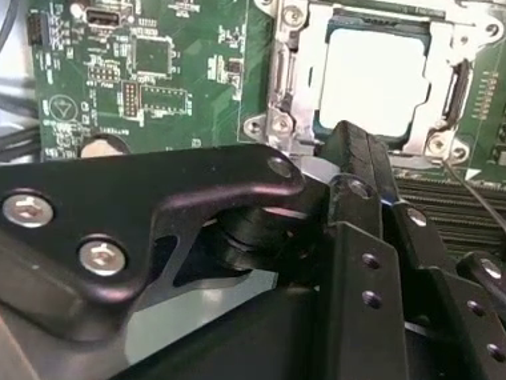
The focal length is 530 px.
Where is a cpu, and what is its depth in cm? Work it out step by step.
Position in the image: (380, 76)
Endpoints: (322, 74), (426, 91)
Apparent size = sqrt((426 - 322)**2 + (91 - 74)**2) = 105 px
Physical size ~ 4.5 cm
Depth = focal length * physical size / apparent size = 530 * 4.5 / 105 = 22.7 cm
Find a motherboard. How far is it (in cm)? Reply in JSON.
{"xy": [147, 66], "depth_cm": 22.8}
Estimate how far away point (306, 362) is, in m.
0.075
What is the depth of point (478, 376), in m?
0.077
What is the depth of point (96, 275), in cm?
6.7
